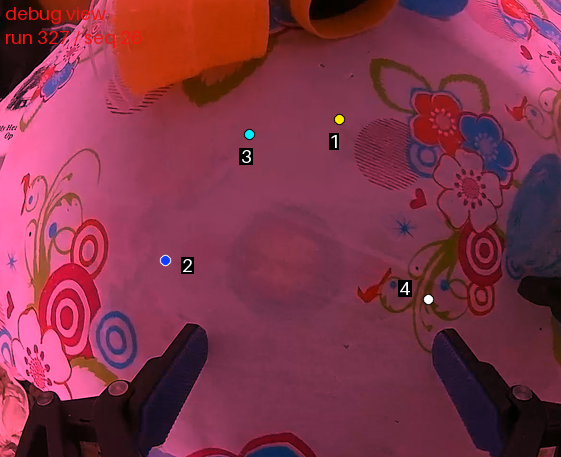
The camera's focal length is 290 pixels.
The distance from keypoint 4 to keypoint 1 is 94 mm.
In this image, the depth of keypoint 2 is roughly 127 mm.
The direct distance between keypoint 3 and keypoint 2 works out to 71 mm.
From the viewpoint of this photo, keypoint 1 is 135 mm away.
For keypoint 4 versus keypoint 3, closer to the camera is keypoint 4.
